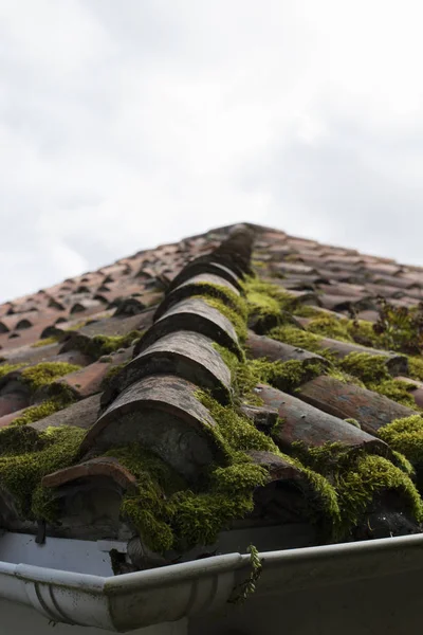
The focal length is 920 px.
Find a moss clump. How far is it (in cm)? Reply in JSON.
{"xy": [149, 494], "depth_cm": 116.8}
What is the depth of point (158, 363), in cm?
148.7
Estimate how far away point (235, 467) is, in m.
1.256
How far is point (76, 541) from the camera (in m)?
1.270
